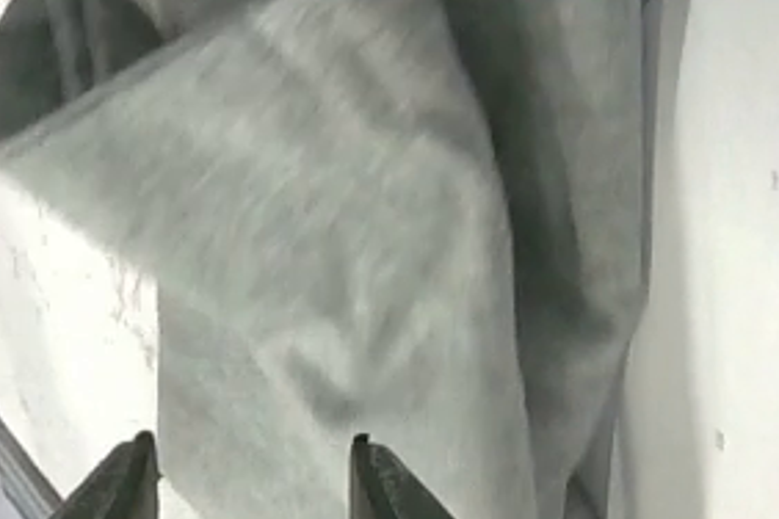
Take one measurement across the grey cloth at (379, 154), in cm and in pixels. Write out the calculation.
True size ~ 12.0 cm
Endpoints: (4, 154), (645, 154)
Size in the image = 645 - 4 = 641 px
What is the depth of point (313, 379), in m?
0.241
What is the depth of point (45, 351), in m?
0.625
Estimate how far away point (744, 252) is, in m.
0.182
